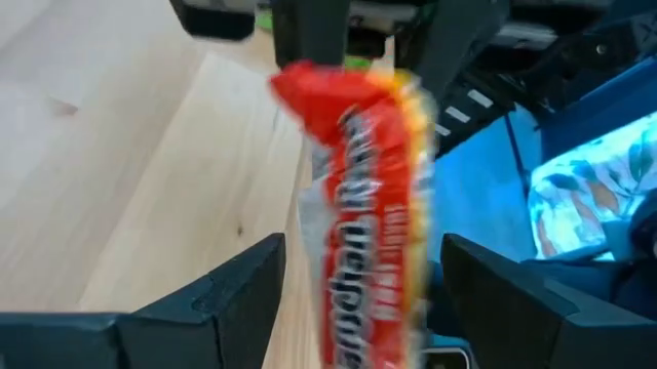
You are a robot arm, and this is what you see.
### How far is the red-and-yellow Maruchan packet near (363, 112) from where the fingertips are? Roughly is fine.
0.04 m

